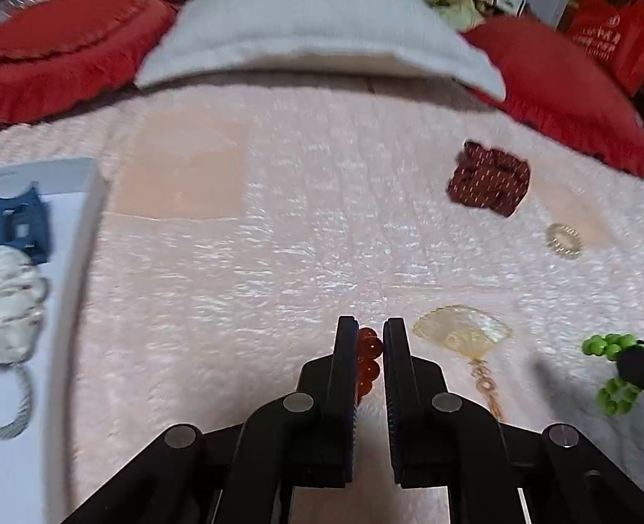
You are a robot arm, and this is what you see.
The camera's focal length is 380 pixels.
How far off is the tassel located at (485,383) from whoever took this picture? Use mm. Answer in a sentence.
Answer:
The depth is 220 mm.
What distance is the pink quilted bedspread located at (310,238) from the camera at? Use mm. Tell me briefly.
Answer:
Around 275 mm.
Could you estimate how far pixel (132,407) is from the camera? Use mm. Tell me briefly.
Answer:
About 186 mm.
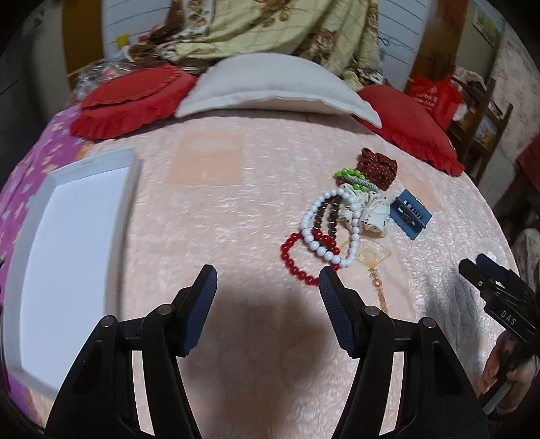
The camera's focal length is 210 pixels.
How far off is pixel (235,86) from whoever took this picture? Use mm. Answer in a sentence.
Answer:
The depth is 339 mm.
What distance is pixel (147,252) from the camera at? Use mm. Tell me briefly.
Answer:
Around 195 mm.
Could you estimate how far pixel (352,378) is from the camera? Use mm. Tell me briefly.
Answer:
About 141 mm.
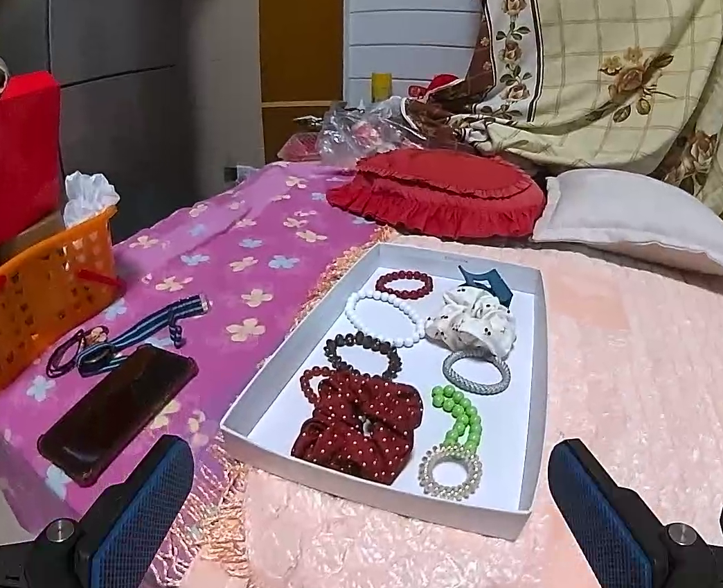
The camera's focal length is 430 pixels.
How far off is the orange basket located at (10,318) from whoever took this picture? Use mm. Answer in a sentence.
Answer:
The depth is 333 mm.
What distance is the cream dotted scrunchie located at (474,322) from the camera at? Use mm. Tell me briefly.
Answer:
Around 356 mm.
Could you estimate how far the dark red polka-dot scrunchie located at (359,426) is from the camera? Use mm. Tell me briefly.
Answer:
About 282 mm.
